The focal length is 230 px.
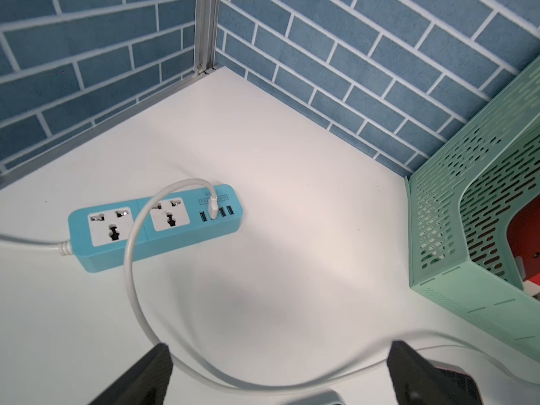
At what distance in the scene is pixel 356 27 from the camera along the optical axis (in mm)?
374

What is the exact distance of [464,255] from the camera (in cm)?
25.1

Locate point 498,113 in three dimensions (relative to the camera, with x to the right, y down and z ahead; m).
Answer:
(0.350, -0.128, 0.338)

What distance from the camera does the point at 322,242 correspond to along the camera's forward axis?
1.018 ft

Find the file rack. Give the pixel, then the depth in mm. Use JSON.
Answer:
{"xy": [454, 291], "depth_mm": 281}

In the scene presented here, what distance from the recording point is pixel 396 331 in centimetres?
26.7

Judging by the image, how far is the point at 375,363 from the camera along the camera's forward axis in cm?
23.8

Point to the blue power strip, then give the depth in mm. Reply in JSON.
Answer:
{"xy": [187, 242], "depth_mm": 243}

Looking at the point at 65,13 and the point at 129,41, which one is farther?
the point at 129,41

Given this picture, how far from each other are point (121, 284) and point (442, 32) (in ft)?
1.711

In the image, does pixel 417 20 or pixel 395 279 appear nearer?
pixel 395 279

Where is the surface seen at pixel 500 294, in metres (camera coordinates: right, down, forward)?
(0.278, 0.103, 0.253)

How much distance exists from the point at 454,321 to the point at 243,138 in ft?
1.343

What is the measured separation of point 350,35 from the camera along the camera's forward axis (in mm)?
383

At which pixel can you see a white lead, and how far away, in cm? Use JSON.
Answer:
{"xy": [128, 252], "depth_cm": 17.2}

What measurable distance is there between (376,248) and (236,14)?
0.443 m

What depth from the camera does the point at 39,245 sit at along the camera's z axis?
203mm

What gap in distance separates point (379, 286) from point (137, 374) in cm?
30.2

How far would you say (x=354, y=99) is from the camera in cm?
44.1

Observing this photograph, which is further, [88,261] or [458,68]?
[458,68]
